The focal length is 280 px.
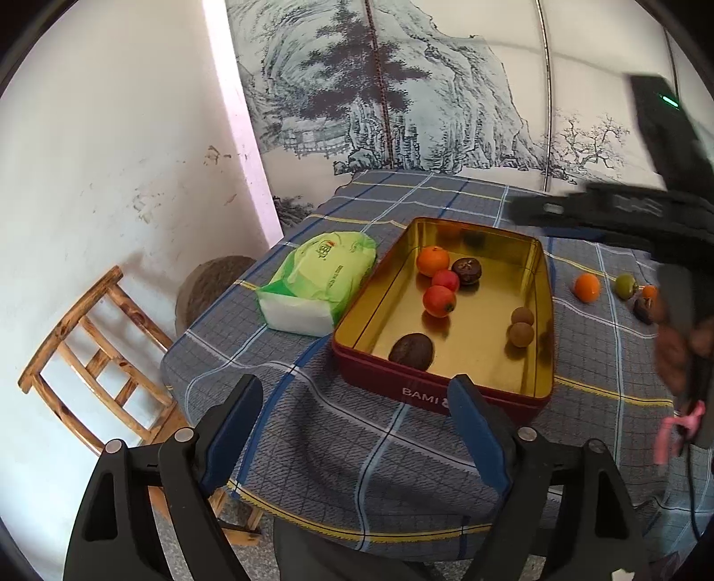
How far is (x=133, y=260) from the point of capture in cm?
61.3

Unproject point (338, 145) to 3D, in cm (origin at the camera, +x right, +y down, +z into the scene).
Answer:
(-5.4, -51.0, 78.8)

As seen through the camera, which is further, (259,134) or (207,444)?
(259,134)

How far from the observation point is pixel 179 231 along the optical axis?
74.8 centimetres

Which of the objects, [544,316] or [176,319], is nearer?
[544,316]

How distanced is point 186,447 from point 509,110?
894 mm

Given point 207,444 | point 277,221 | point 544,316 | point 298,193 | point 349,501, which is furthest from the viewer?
point 277,221

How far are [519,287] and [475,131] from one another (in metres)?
0.59

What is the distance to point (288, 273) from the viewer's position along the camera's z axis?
26.7 cm

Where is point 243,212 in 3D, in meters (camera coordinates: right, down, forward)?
(-0.446, -0.361, 0.991)

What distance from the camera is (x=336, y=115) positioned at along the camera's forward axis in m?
0.71

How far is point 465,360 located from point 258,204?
1062 mm

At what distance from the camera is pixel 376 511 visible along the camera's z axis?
166mm

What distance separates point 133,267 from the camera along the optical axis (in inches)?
24.29

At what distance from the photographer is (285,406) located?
0.19m

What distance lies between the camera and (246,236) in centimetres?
103.1

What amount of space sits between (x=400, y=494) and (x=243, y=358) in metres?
0.20

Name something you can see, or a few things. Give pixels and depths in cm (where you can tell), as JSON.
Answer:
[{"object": "green tissue pack", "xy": [319, 279], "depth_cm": 26.0}, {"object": "wooden chair", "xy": [94, 358]}, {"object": "green fruit", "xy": [625, 285]}, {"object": "checked tablecloth", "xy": [339, 447], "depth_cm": 19.0}, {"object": "red tin", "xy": [442, 398]}]
